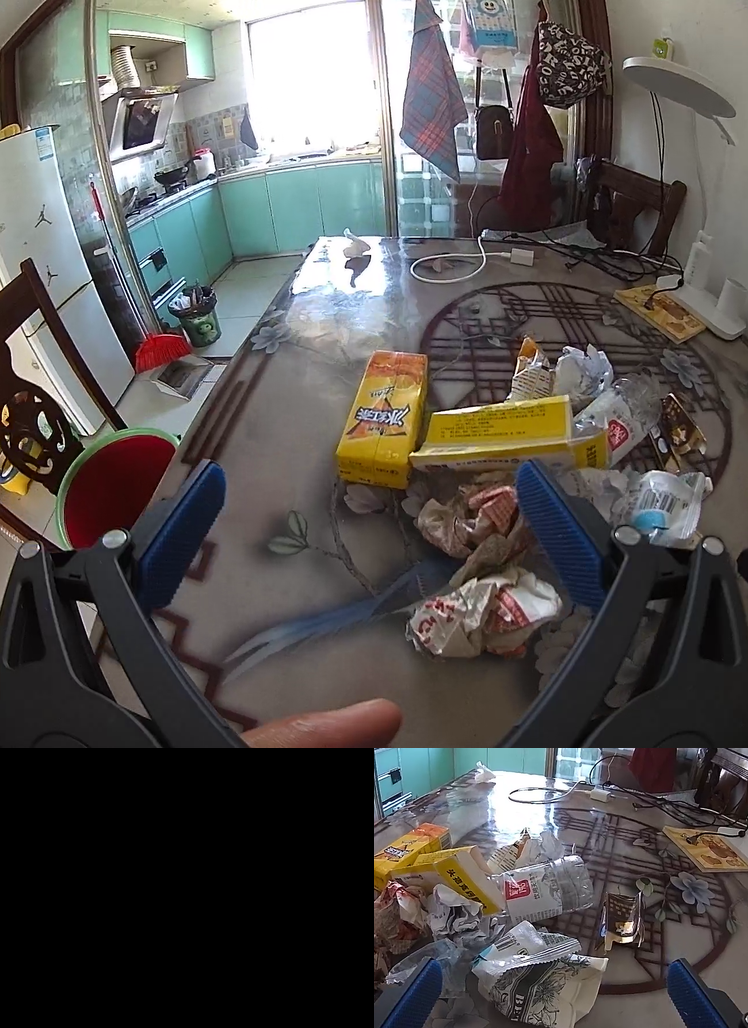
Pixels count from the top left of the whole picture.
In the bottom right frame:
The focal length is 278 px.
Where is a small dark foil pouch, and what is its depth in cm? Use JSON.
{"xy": [621, 921], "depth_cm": 28.0}
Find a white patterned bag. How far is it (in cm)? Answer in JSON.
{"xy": [549, 986], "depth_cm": 21.0}
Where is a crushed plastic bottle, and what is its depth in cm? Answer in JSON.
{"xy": [545, 890], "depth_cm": 25.9}
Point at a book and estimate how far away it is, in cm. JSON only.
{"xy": [711, 852], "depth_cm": 45.9}
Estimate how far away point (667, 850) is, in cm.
46.1
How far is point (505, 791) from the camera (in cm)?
64.5
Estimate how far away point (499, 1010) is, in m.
0.194
